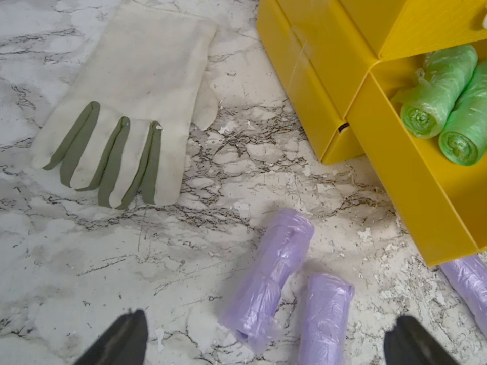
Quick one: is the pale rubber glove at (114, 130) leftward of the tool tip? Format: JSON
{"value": true}
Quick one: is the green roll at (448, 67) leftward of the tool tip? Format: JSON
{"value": false}
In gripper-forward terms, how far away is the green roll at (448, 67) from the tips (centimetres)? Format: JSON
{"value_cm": 23.2}
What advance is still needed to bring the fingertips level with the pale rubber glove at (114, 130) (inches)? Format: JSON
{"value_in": 9.9}
